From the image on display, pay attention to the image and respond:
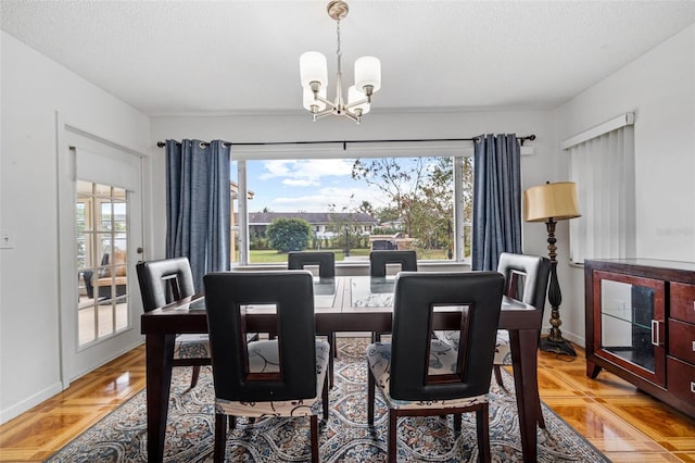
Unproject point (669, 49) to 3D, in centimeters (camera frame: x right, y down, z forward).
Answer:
(212, -120, 222)

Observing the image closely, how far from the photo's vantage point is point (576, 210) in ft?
8.98

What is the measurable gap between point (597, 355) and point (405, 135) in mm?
2452

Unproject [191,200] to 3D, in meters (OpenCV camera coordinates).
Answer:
(-1.53, -0.30, 3.30)

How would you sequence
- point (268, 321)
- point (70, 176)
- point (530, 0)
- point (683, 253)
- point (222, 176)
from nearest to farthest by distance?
1. point (268, 321)
2. point (530, 0)
3. point (683, 253)
4. point (70, 176)
5. point (222, 176)

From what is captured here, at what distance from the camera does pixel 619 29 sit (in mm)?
2090

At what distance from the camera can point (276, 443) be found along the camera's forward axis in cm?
172

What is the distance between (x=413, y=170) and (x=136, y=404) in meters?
3.08

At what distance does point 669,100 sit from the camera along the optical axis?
2240mm

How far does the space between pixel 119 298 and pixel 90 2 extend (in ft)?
7.76

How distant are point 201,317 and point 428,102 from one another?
9.07 feet

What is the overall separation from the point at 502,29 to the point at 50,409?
366 cm

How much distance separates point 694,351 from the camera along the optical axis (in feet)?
5.78

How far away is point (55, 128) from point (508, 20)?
3066mm

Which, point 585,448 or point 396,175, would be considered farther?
point 396,175

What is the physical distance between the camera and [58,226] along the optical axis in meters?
2.38

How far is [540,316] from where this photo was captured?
151 cm

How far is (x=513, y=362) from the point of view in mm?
1586

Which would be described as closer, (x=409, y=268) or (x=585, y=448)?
(x=585, y=448)

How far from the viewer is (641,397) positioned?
7.06 ft

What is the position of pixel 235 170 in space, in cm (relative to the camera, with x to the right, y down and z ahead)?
(-123, -67, 367)

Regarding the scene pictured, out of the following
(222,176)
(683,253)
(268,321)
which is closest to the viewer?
(268,321)

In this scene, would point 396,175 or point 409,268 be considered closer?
point 409,268
